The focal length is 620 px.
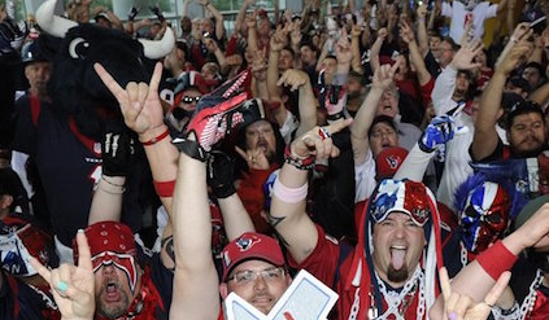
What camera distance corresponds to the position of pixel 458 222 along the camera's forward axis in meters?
3.37

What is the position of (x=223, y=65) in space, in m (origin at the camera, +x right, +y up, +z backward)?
(-0.52, 1.00, -6.97)

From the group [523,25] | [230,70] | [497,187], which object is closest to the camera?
[497,187]

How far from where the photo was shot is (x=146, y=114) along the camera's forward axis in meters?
2.59

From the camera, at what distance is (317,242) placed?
2785 mm

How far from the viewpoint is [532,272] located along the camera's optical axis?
2.65 m

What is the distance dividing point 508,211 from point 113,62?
7.21 feet

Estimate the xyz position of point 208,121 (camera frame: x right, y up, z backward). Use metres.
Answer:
(-0.22, 0.13, -2.20)

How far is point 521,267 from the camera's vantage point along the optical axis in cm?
271

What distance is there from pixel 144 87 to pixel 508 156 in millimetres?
2586

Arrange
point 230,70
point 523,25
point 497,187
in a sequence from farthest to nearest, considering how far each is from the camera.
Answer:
point 230,70 → point 523,25 → point 497,187

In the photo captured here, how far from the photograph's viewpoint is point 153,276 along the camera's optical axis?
2.80 meters

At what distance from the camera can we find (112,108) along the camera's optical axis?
3.55 metres

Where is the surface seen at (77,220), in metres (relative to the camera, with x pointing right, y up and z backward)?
(-1.10, -0.36, -3.62)

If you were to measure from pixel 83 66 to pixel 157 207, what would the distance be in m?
0.98

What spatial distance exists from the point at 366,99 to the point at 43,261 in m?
2.21

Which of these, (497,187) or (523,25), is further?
(523,25)

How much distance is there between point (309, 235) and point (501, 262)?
1.01m

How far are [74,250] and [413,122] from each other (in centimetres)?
349

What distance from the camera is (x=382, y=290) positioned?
2407 millimetres

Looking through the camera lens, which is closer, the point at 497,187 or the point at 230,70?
the point at 497,187

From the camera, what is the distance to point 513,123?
13.2ft
